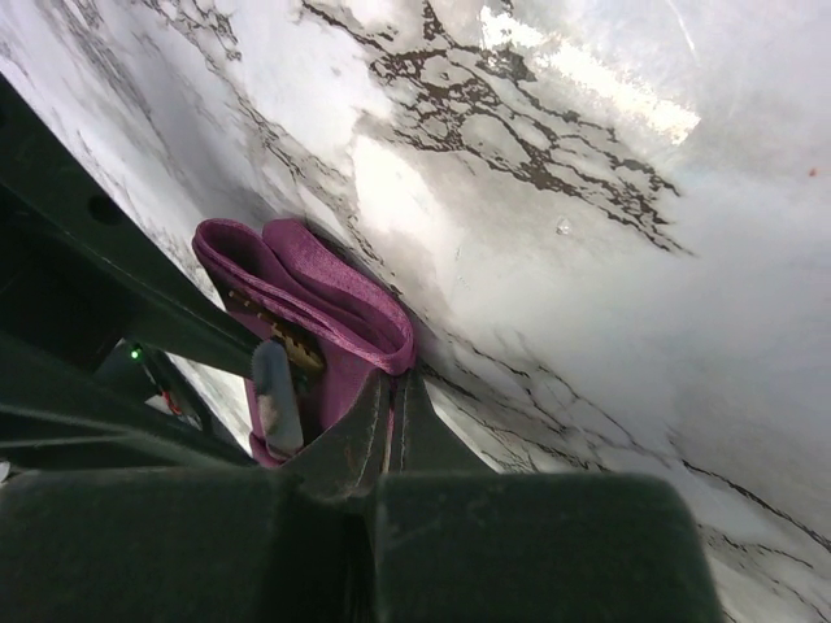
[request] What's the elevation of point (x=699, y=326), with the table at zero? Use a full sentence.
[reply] Point (x=699, y=326) is 0.0 inches above the table.
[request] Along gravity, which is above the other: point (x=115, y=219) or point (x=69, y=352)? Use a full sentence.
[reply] The one that's higher is point (x=69, y=352).
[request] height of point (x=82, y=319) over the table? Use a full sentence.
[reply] Relative to the table, the height of point (x=82, y=319) is 2.4 inches.
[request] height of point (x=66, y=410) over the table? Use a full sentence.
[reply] Point (x=66, y=410) is 3.1 inches above the table.
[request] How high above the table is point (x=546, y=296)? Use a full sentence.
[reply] Measured up from the table, point (x=546, y=296) is at 0.0 inches.
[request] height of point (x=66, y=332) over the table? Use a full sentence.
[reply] Relative to the table, the height of point (x=66, y=332) is 2.7 inches.
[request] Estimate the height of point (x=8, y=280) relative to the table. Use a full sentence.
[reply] Relative to the table, the height of point (x=8, y=280) is 2.9 inches.
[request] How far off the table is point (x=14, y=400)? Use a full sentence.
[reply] Measured up from the table, point (x=14, y=400) is at 3.4 inches.
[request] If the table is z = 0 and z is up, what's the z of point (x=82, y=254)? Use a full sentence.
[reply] Point (x=82, y=254) is 2.2 inches above the table.
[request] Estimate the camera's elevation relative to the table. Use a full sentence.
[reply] The camera is 3.0 inches above the table.
